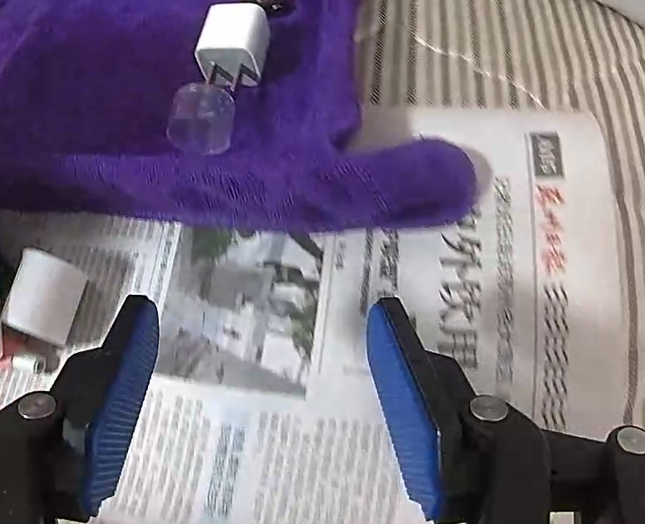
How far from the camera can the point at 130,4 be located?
0.25m

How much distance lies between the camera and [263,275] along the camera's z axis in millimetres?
196

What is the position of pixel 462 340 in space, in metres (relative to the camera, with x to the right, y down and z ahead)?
(0.050, 0.029, 0.178)

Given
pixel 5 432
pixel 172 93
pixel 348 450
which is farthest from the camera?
pixel 172 93

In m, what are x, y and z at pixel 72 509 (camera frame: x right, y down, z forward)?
(-0.036, 0.039, 0.065)

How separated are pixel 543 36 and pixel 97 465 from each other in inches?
10.19

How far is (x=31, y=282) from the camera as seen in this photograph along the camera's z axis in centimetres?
17.3

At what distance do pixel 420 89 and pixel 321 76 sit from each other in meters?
0.06

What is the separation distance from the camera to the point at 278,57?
0.23 metres

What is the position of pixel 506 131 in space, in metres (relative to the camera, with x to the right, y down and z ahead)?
(0.078, -0.052, 0.200)

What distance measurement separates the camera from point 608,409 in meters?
0.16

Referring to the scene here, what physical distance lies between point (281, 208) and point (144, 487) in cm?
11.5

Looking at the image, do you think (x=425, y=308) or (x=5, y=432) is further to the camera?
(x=425, y=308)

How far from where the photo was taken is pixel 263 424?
6.91 inches

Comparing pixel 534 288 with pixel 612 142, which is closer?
pixel 534 288

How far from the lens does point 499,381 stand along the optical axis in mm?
171

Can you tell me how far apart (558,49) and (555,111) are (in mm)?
48

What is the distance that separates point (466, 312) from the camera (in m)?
0.18

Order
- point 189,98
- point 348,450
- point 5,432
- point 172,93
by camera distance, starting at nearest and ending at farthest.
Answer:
point 5,432
point 348,450
point 189,98
point 172,93

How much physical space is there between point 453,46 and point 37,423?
232mm

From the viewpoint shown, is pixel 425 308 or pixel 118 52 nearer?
pixel 425 308

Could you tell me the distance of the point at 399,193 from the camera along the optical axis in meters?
0.17

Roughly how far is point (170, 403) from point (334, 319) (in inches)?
2.69
